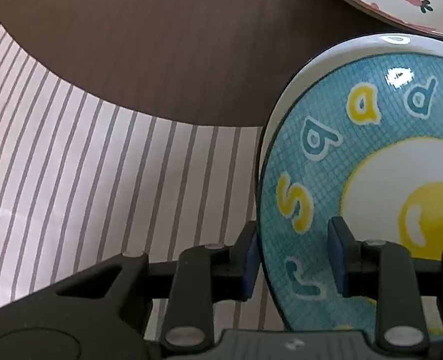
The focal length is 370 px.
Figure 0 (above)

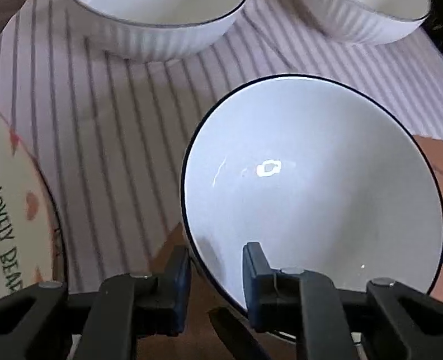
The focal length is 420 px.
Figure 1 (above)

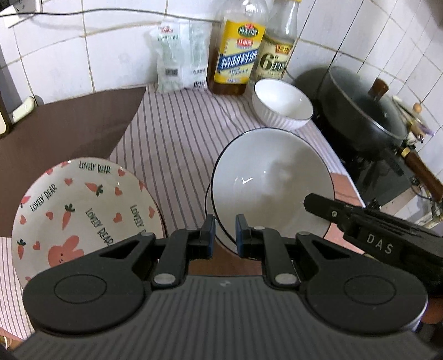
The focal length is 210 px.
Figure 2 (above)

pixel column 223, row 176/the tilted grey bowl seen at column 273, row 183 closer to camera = pixel column 223, row 176
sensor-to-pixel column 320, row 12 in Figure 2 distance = 33 centimetres
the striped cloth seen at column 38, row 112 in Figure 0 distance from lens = 22 centimetres
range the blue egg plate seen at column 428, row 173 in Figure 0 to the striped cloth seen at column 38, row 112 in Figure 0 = 24 centimetres
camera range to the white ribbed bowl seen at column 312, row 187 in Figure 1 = 21 centimetres
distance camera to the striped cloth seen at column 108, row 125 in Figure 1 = 24 centimetres
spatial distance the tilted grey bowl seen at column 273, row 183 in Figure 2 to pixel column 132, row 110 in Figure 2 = 28 centimetres
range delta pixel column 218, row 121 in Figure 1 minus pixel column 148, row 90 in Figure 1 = -9 centimetres
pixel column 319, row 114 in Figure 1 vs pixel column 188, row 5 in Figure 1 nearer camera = pixel column 319, row 114 in Figure 1
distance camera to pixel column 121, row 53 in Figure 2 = 32 centimetres
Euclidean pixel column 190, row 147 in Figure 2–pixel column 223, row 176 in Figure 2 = 16 centimetres
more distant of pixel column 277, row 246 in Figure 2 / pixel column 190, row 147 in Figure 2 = pixel column 190, row 147 in Figure 2
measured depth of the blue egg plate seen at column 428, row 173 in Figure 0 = 18 centimetres
